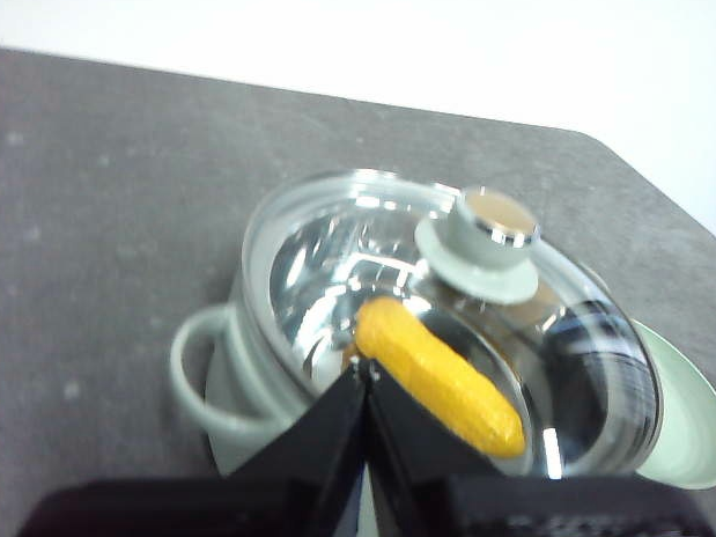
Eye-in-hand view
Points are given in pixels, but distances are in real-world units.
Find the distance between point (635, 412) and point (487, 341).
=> Point (635, 412) and point (487, 341) sit about 126 millimetres from each other.
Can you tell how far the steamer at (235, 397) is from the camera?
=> The estimated depth of the steamer at (235, 397) from the camera is 258 millimetres.
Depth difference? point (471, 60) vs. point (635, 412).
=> The depth offset of point (471, 60) relative to point (635, 412) is 602 millimetres.
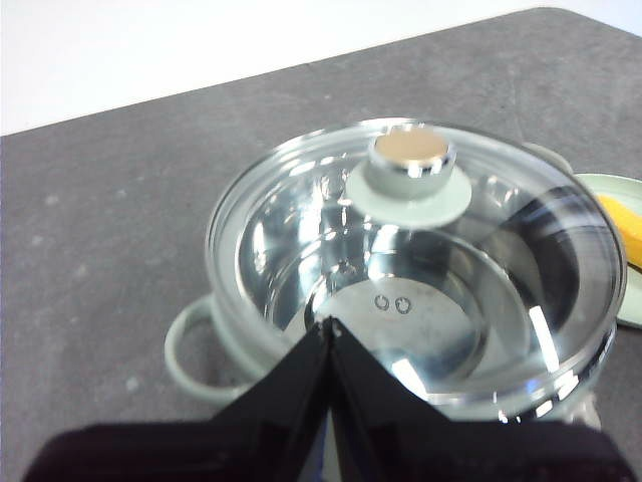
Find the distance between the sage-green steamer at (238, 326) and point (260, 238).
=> The sage-green steamer at (238, 326) and point (260, 238) sit about 99 millimetres from each other.
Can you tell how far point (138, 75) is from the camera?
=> The estimated depth of point (138, 75) from the camera is 697 millimetres.
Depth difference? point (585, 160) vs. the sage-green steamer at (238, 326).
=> The depth offset of point (585, 160) relative to the sage-green steamer at (238, 326) is 329 millimetres.
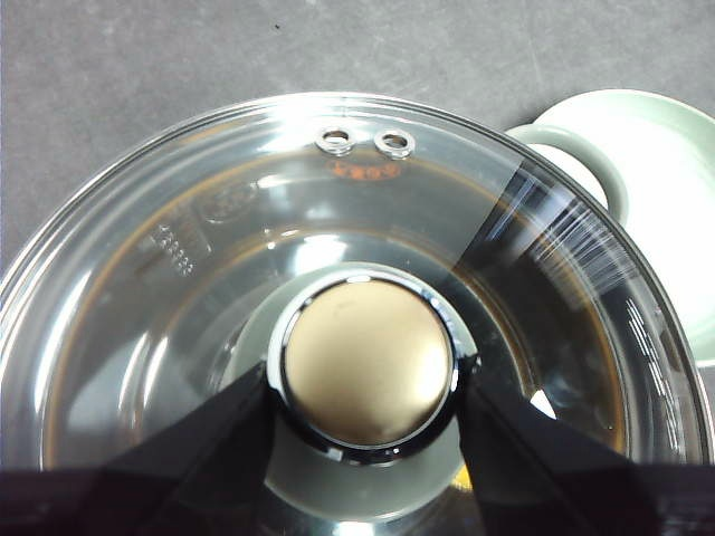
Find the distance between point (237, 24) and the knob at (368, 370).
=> Point (237, 24) and the knob at (368, 370) sit about 383 millimetres from each other.
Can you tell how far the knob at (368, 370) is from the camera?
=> The estimated depth of the knob at (368, 370) from the camera is 108 millimetres.
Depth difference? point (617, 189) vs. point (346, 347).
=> The depth offset of point (617, 189) relative to point (346, 347) is 132 millimetres.
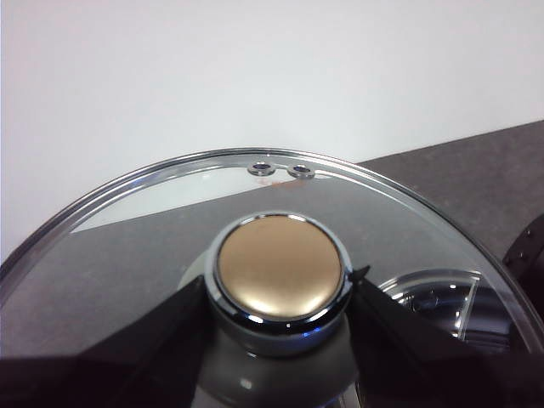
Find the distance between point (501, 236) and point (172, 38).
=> Point (501, 236) and point (172, 38) sit about 653 millimetres from each other.
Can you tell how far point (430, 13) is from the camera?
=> The estimated depth of point (430, 13) from the camera is 739 millimetres.
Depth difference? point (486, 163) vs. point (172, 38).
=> The depth offset of point (486, 163) relative to point (172, 38) is 146 millimetres.
